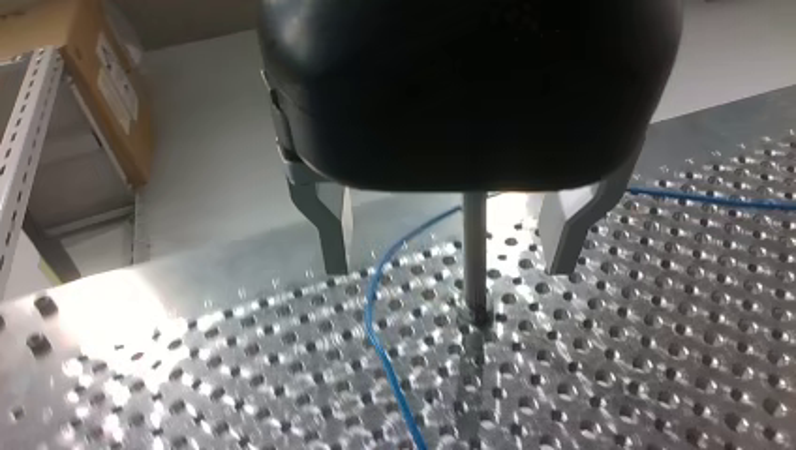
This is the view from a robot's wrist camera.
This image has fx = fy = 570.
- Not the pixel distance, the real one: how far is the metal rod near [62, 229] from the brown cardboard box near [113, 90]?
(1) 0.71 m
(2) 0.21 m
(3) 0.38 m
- (3) 0.38 m
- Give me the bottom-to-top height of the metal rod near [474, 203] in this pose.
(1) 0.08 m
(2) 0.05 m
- (1) 0.08 m
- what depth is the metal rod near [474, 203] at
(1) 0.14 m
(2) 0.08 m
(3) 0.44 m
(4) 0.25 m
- (4) 0.25 m
